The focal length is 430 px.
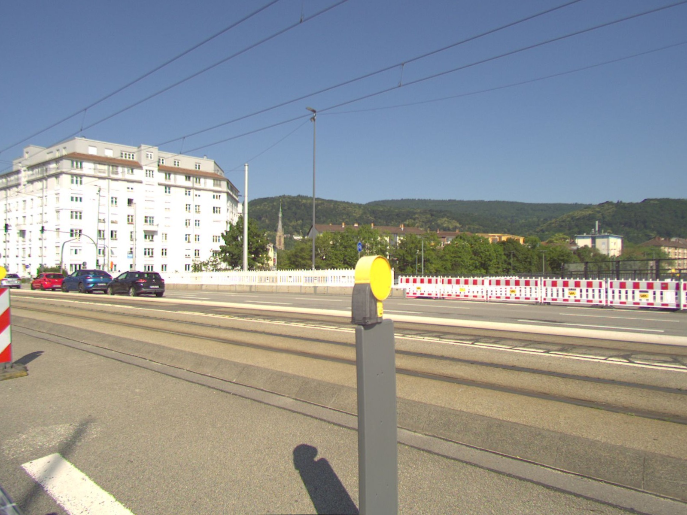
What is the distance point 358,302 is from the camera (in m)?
19.7

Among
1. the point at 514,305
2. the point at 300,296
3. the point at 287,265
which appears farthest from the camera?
the point at 287,265

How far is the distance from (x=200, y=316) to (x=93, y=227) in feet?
227

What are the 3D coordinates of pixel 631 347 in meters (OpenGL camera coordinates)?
(4.47, -1.36, -7.04)

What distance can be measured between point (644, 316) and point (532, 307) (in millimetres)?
3731

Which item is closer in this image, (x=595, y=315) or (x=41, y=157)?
(x=595, y=315)

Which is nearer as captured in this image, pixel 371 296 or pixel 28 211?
pixel 371 296

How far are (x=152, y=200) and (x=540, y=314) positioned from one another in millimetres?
74415

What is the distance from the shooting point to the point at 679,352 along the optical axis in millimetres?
6592

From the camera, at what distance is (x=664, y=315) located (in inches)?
557

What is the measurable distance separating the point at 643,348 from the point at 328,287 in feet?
60.7

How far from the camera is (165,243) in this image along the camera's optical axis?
252 feet

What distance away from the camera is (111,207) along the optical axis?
7071 cm

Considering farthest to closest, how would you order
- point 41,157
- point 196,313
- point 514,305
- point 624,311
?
point 41,157, point 514,305, point 624,311, point 196,313

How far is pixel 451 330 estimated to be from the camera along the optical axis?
352 inches

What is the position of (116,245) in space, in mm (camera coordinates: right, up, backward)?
(-39097, 1987, -70969)

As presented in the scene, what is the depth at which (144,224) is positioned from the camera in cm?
7427

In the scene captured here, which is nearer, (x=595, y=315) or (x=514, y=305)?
(x=595, y=315)

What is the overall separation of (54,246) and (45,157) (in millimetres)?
20011

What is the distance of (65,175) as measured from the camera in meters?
66.0

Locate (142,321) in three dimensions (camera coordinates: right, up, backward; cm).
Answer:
(-498, -154, -1028)

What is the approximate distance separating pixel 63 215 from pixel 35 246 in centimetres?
1102

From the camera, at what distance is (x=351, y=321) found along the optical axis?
33.9ft
